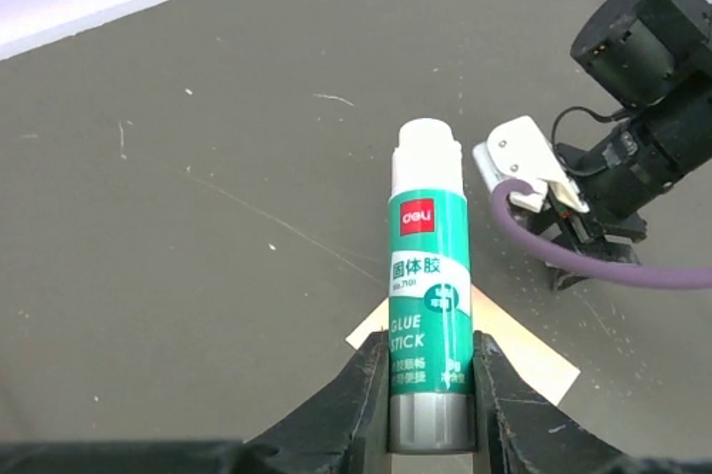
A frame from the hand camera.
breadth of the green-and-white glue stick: 0.019 m.
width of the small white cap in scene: 0.017 m.
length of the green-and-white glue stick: 0.082 m.
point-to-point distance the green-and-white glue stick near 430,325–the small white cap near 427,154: 0.044 m.
